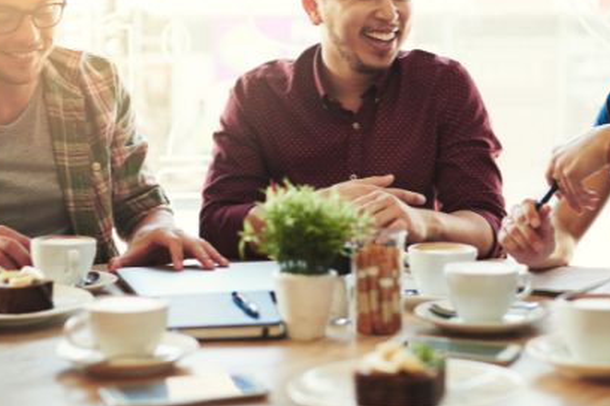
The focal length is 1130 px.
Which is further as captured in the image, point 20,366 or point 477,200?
point 477,200

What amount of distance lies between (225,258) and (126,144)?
0.45 m

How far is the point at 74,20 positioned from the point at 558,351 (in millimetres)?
1831

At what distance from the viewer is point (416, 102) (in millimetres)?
2453

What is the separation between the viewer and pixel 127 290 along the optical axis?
5.95 feet

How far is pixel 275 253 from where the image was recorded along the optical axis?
4.89 ft

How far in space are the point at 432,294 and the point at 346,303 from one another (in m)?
0.17

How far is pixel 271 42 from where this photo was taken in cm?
291

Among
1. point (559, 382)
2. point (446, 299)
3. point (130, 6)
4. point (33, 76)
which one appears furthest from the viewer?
point (130, 6)

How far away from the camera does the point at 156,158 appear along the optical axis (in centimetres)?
295

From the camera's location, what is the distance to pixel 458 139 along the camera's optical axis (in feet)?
7.94

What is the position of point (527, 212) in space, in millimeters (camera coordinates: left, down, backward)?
(-374, 16, -1895)

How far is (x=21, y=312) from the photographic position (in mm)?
1559

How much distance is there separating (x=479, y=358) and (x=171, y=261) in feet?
2.82

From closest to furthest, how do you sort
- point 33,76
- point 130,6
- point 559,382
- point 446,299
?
1. point 559,382
2. point 446,299
3. point 33,76
4. point 130,6

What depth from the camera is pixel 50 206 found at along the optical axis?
2.32m

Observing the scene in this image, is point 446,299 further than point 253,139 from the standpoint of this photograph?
No

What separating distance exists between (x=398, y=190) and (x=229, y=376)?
1.03m

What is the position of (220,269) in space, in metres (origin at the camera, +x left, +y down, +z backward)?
(0.15, 0.12, -1.97)

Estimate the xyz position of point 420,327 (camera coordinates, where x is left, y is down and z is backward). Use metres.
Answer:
(-0.16, 0.17, -1.55)

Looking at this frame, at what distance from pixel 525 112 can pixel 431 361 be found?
6.48 ft

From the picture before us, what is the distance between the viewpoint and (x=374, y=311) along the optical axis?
1502 mm

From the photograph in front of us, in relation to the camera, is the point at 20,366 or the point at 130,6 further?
the point at 130,6
